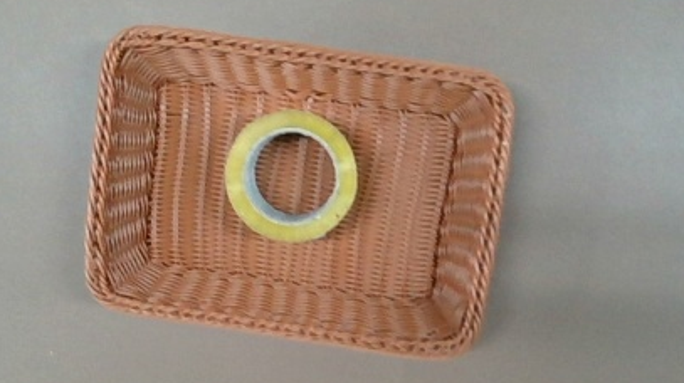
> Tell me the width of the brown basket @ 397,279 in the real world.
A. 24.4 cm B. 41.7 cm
A.
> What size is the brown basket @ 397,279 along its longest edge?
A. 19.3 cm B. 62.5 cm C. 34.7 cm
C.
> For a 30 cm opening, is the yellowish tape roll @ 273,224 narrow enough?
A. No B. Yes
B.
